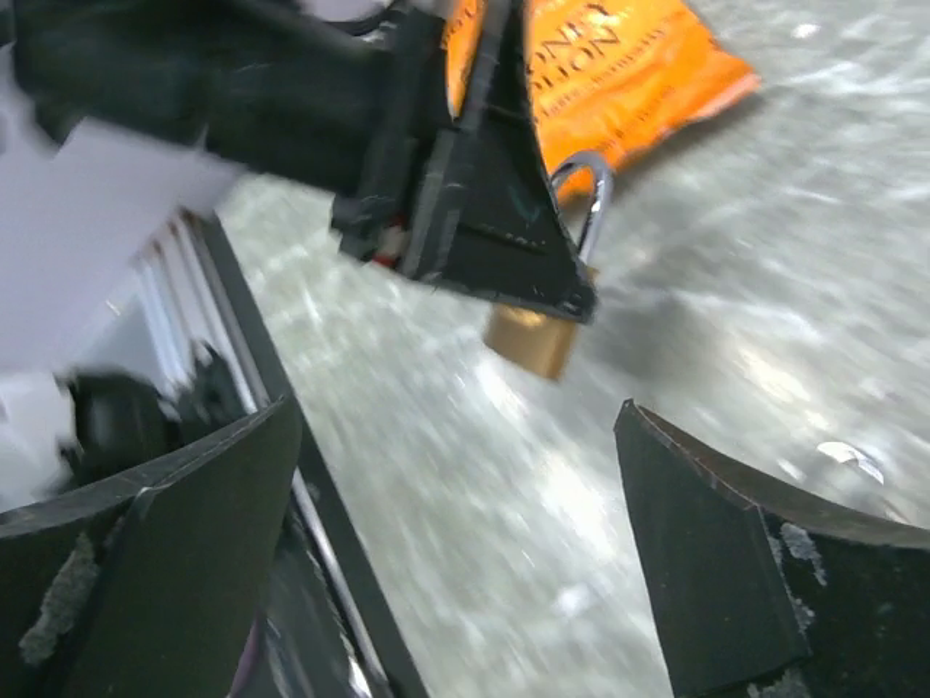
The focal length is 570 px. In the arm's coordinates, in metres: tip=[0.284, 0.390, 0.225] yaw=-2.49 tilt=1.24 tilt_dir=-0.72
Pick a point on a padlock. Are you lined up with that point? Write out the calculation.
Padlock: at (534, 341)
Where the gripper would land if lowered vertically: (653, 479)
Gap right in the image ~ -0.019 m
Gap up in the image ~ 0.051 m
Image right, in the arm's axes = (cos(yaw), sin(yaw)) = (cos(-2.49), sin(-2.49)) = (-0.795, -0.606)
Image up, in the arm's axes = (-sin(yaw), cos(yaw)) = (0.606, -0.795)
Move = gap right * image right + gap up * image up = -0.019 * (-0.795, -0.606) + 0.051 * (0.606, -0.795) = (0.046, -0.029) m
Target = tip + move = (0.284, 0.390) + (0.046, -0.029) = (0.330, 0.361) m
Distance to move = sqrt(0.046**2 + (-0.029)**2) = 0.054 m
Lined up (within 0.02 m)? 0.054 >= 0.02, so no
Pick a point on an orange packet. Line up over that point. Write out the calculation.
Orange packet: at (621, 71)
Where the gripper would land if lowered vertically: (653, 479)
Gap right in the image ~ 0.010 m (measured parallel to the ground, though from here the point appears left of the landing spot)
Gap up in the image ~ 0.257 m
Image right, in the arm's axes = (cos(yaw), sin(yaw)) = (cos(-2.49), sin(-2.49)) = (-0.795, -0.606)
Image up, in the arm's axes = (-sin(yaw), cos(yaw)) = (0.606, -0.795)
Move = gap right * image right + gap up * image up = 0.010 * (-0.795, -0.606) + 0.257 * (0.606, -0.795) = (0.148, -0.210) m
Target = tip + move = (0.284, 0.390) + (0.148, -0.210) = (0.432, 0.180) m
Distance to move = sqrt(0.148**2 + (-0.210)**2) = 0.257 m
Already lined up (within 0.02 m)? 0.257 >= 0.02, so no
